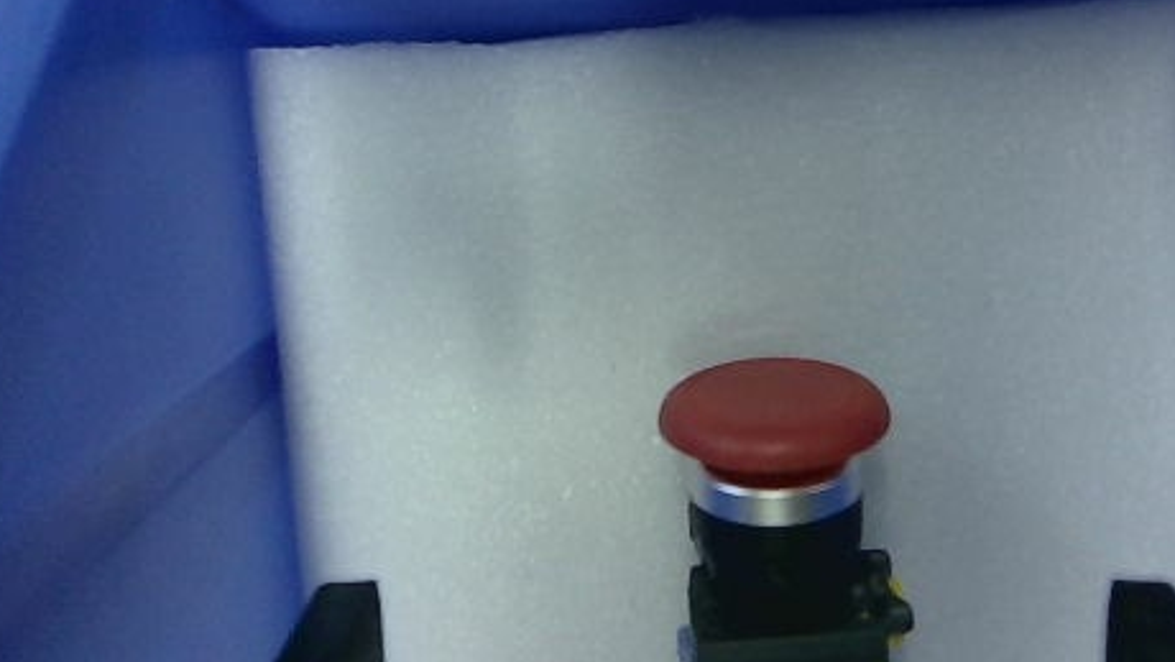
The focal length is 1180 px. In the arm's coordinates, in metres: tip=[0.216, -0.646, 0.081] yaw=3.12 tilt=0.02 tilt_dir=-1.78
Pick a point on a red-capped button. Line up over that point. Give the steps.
Red-capped button: at (775, 545)
Spot straight below the gripper: (741, 520)
Gap right in the picture ~ 0.005 m
Gap up in the picture ~ -0.005 m
Picture right, in the arm's axes = (cos(yaw), sin(yaw)) = (cos(3.12), sin(3.12)) = (-1.000, 0.022)
Picture up, in the arm's axes = (-sin(yaw), cos(yaw)) = (-0.022, -1.000)
Move = gap right * picture right + gap up * picture up = 0.005 * (-1.000, 0.022) + (-0.005) * (-0.022, -1.000) = (-0.005, 0.005) m
New position = tip + move = (0.216, -0.646) + (-0.005, 0.005) = (0.211, -0.641) m
Distance to move = sqrt((-0.005)**2 + 0.005**2) = 0.007 m
Lined up before moving (within 0.02 m)? 0.007 < 0.02, so yes
